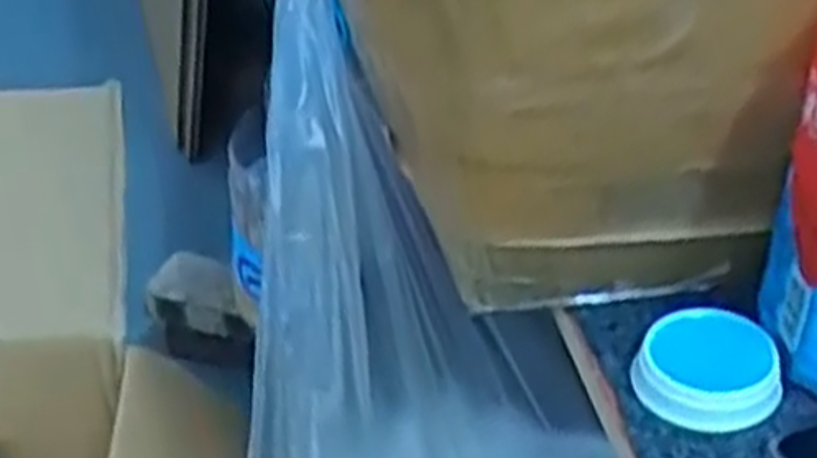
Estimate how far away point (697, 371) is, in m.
0.527
